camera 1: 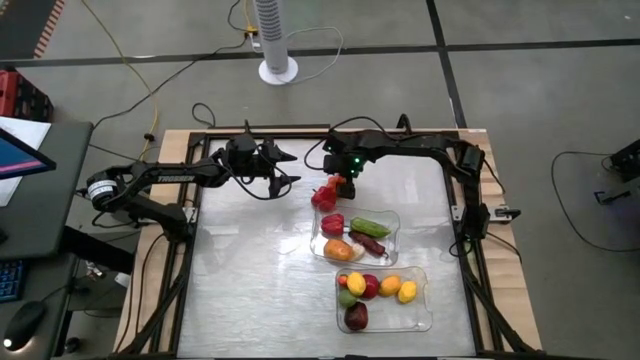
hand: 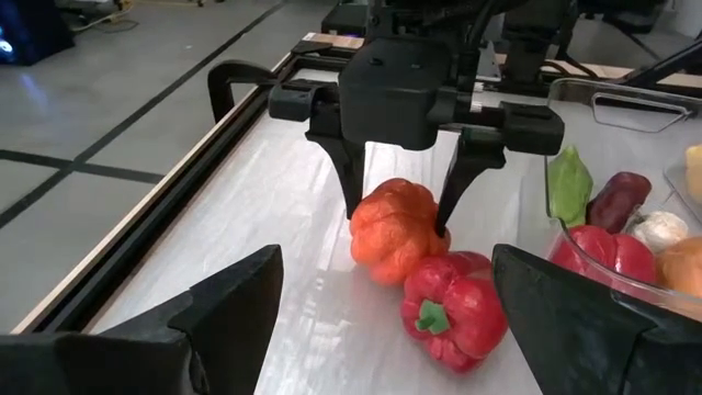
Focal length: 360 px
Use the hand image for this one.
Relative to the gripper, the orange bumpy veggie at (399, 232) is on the right.
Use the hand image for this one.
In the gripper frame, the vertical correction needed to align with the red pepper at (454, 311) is 80 millimetres down.
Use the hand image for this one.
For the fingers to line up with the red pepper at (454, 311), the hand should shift 50 millimetres right.
